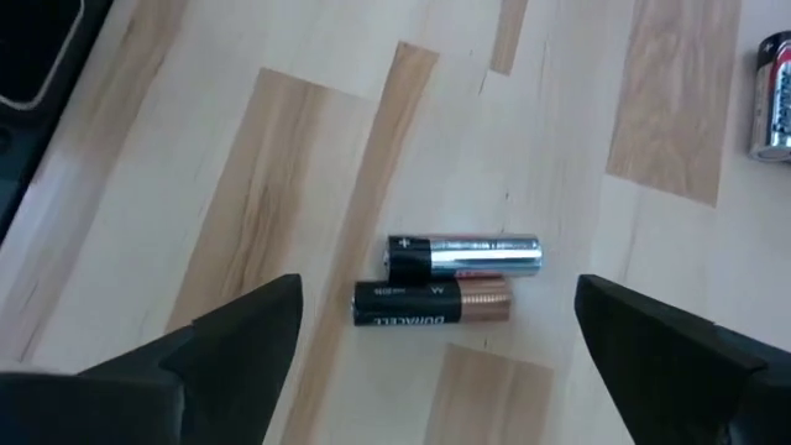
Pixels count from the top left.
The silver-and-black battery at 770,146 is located 142 mm from the end effector's fingertips.
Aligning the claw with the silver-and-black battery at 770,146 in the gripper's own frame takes 128 mm to the right and 31 mm up.
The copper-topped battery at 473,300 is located 22 mm from the end effector's fingertips.
